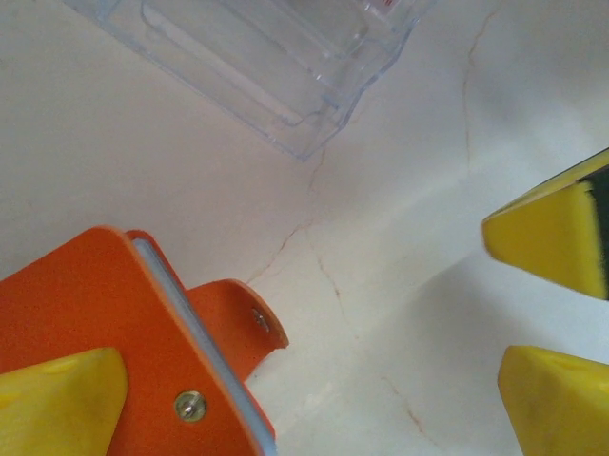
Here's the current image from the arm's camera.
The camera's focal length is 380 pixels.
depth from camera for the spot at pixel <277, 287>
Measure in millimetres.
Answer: 160 millimetres
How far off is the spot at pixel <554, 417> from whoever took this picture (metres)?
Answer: 0.074 metres
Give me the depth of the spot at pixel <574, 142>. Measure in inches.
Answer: 11.7 inches
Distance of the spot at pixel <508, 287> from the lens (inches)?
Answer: 9.2 inches
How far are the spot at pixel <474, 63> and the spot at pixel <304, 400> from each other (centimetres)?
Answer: 23.7 centimetres
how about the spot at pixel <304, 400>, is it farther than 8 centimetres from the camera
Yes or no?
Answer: yes
